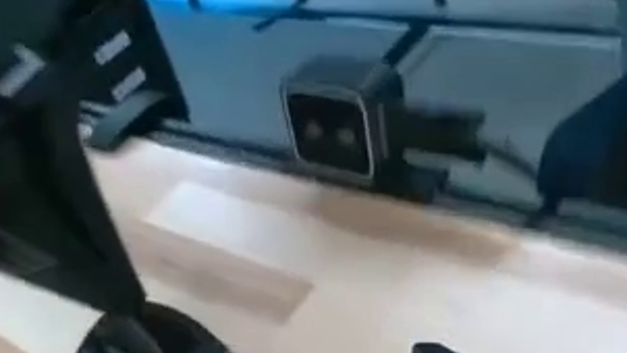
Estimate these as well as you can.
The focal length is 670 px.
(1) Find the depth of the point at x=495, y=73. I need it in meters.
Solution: The camera is 1.832 m from the point at x=495, y=73.
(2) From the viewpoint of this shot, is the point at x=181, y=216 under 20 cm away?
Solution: no
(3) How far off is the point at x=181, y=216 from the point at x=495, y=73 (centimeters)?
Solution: I get 162.3 cm.
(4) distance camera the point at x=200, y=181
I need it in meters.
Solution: 0.343 m from the camera.
